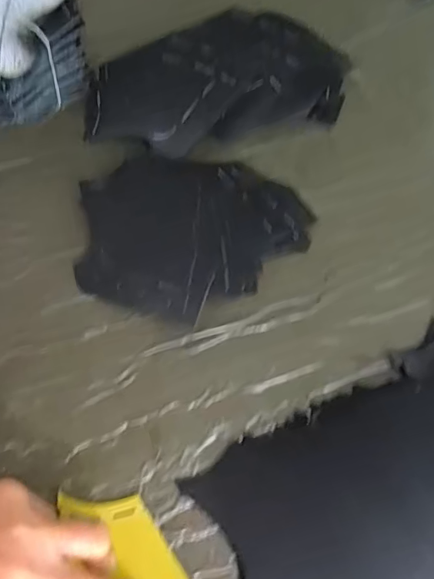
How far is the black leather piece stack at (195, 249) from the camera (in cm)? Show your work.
Endpoints: (85, 222), (315, 222)
True size ≈ 18.7 cm
Size in the image = 315 - 85 = 230 px
Focal length ≈ 510 px
Depth = focal length * true size / size in the image = 510 * 18.7 / 230 = 41.5 cm
